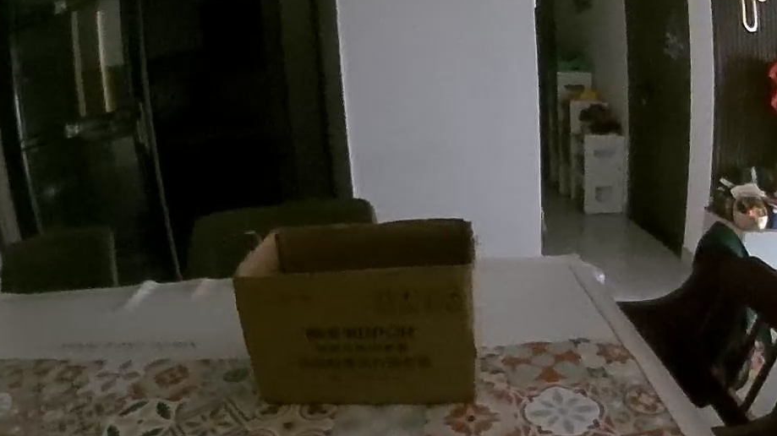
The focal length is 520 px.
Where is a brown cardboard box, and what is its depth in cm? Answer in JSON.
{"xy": [349, 314], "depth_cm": 47.5}
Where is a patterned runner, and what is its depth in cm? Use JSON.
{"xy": [62, 433], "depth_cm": 47.6}
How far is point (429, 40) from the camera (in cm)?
141.6
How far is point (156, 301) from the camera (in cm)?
81.7
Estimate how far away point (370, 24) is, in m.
1.391
